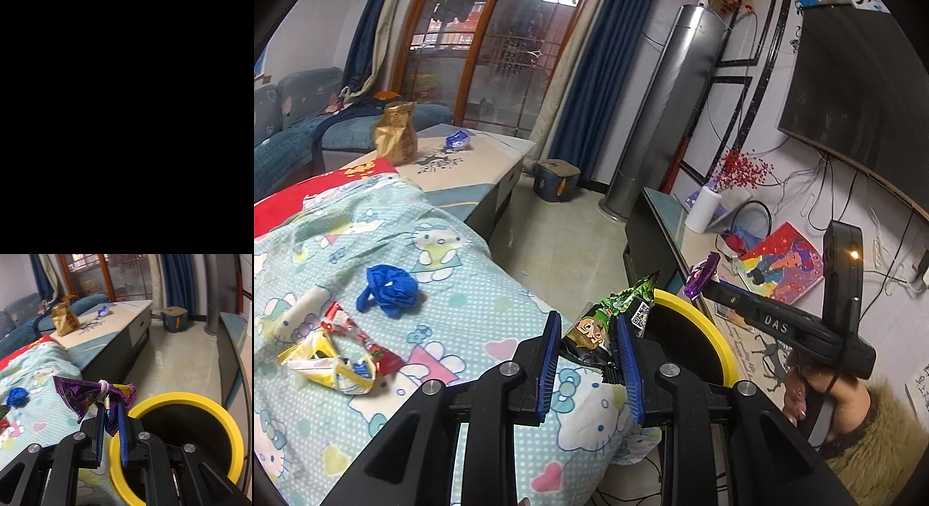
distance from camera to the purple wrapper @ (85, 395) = 11.2 cm
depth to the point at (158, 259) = 132.1 cm
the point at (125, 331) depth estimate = 97.7 cm
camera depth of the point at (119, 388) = 12.8 cm
